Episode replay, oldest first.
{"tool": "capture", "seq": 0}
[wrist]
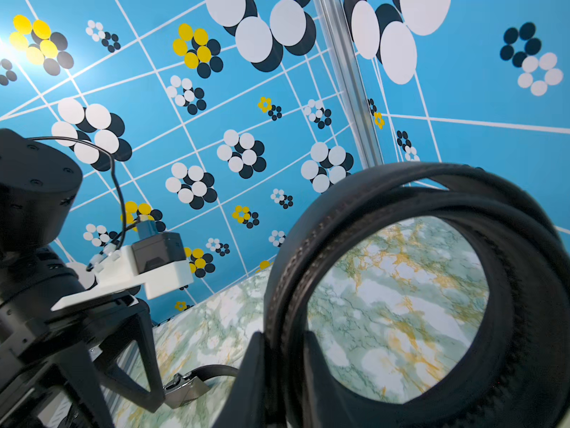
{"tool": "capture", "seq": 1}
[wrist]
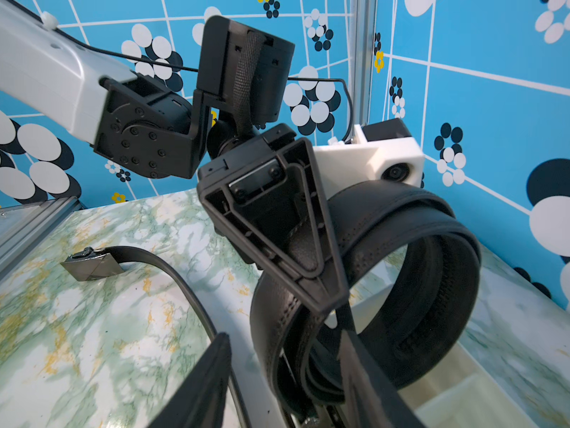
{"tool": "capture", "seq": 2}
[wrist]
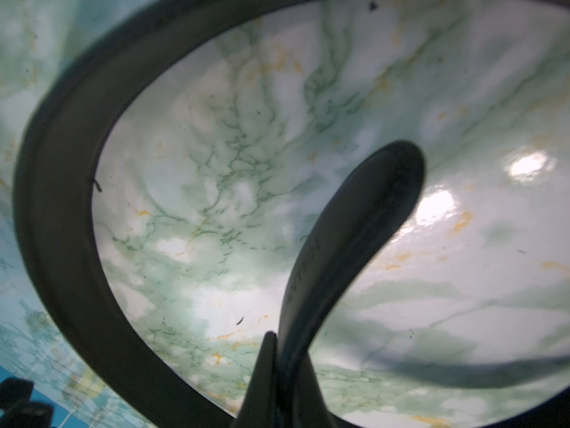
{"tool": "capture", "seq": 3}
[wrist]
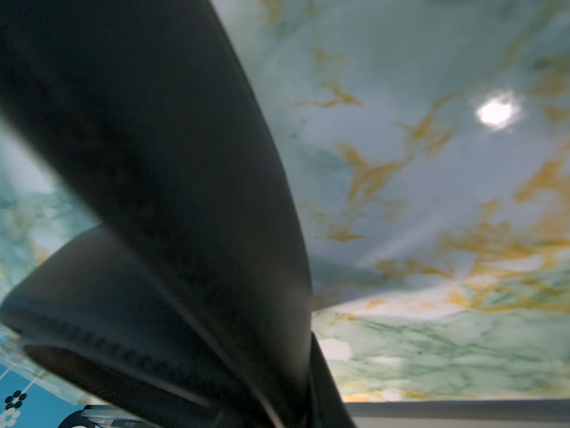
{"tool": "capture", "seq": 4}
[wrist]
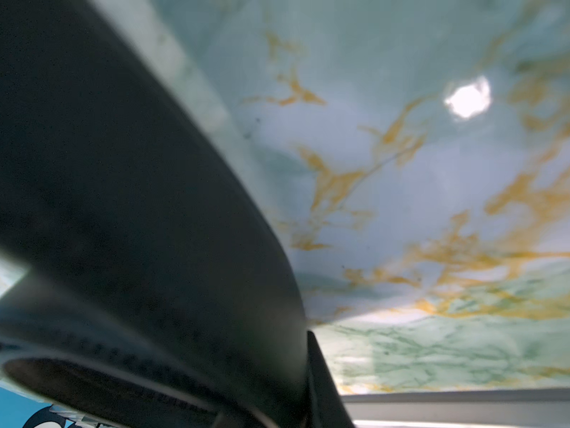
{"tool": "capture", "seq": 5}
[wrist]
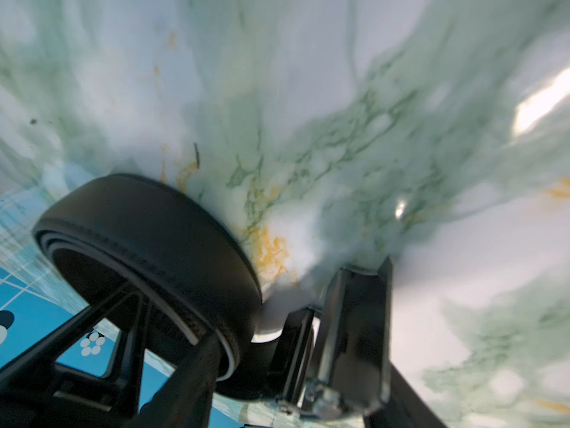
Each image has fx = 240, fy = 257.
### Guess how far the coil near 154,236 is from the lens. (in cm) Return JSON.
{"answer_cm": 9}

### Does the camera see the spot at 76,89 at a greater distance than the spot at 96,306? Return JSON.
{"answer": false}

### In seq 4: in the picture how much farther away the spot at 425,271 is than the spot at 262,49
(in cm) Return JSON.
{"answer_cm": 3}

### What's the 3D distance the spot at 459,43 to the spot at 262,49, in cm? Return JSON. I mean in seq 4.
{"answer_cm": 3}

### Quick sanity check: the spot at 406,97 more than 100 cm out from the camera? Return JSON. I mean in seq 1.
{"answer": false}

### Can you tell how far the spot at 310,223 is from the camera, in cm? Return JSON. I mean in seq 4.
{"answer_cm": 7}

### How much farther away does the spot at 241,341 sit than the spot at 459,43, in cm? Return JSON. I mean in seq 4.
{"answer_cm": 2}

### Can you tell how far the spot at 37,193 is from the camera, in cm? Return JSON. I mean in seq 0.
{"answer_cm": 17}

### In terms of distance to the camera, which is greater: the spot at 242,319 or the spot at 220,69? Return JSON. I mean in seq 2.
{"answer": "spot at 242,319"}

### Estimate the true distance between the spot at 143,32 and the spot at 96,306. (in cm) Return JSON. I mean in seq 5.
{"answer_cm": 15}

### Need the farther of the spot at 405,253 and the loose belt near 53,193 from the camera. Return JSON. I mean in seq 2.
{"answer": "loose belt near 53,193"}

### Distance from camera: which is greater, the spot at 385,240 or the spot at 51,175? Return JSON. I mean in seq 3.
{"answer": "spot at 51,175"}

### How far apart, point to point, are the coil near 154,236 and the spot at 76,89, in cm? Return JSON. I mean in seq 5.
{"answer_cm": 7}

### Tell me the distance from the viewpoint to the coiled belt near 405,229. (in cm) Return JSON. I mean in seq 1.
{"answer_cm": 10}

